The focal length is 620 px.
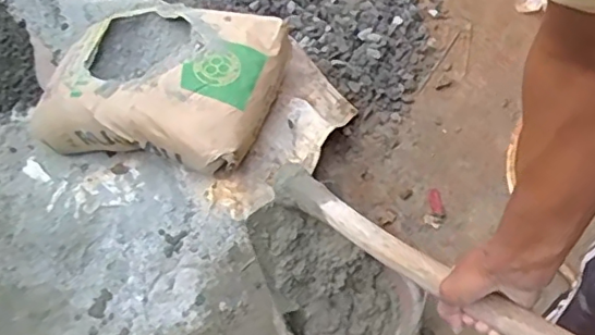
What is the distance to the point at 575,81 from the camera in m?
0.399

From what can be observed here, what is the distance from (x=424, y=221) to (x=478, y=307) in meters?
0.721

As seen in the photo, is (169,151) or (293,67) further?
(293,67)

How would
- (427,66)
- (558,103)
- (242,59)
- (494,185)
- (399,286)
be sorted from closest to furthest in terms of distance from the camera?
(558,103), (399,286), (242,59), (494,185), (427,66)

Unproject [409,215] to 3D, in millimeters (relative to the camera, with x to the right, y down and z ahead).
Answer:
(243, 105, 1344)

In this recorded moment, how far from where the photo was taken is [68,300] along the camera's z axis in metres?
1.298

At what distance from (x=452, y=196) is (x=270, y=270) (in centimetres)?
56.2

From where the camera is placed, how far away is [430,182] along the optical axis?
1396 mm

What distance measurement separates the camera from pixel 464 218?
53.03 inches

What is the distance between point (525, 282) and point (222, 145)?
0.729 meters

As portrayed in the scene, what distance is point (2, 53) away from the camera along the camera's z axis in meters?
1.530

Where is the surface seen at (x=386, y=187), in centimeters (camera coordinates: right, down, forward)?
(20.3, 4.5, 140.5)

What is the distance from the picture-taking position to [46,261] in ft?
4.356

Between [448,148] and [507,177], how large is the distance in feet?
0.488

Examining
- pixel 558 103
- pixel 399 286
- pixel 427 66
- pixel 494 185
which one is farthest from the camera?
pixel 427 66

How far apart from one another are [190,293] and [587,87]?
103.2 centimetres

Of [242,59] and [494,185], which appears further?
[494,185]

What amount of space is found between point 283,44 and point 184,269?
0.527m

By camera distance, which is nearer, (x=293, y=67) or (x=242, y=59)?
(x=242, y=59)

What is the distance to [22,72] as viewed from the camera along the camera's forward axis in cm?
152.8

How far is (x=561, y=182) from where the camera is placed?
45.7 centimetres

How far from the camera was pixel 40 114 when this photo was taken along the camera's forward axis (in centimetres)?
134.6

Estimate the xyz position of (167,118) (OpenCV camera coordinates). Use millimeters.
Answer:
(-254, -98, 1201)
